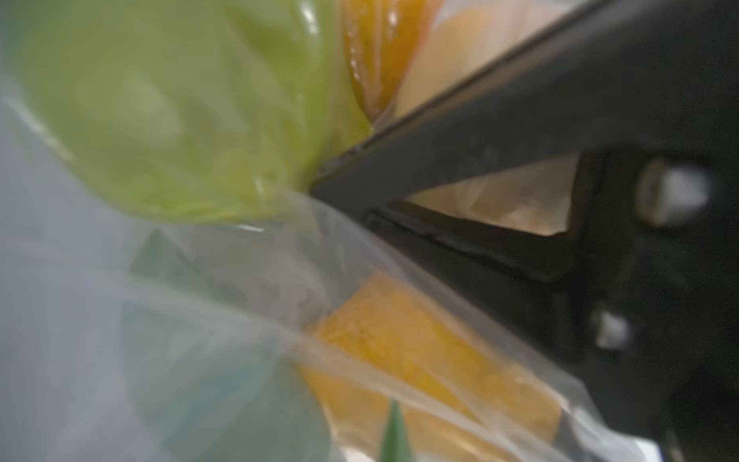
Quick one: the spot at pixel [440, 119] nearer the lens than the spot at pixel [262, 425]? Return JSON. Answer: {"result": true}
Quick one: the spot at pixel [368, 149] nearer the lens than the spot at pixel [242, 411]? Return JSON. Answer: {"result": true}
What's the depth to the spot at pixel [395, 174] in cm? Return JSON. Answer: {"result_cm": 6.3}
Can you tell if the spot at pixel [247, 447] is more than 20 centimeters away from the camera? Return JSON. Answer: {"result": false}
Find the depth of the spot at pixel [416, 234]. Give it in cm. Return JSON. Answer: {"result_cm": 7.7}
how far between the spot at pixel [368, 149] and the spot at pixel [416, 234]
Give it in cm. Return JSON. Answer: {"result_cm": 2.6}
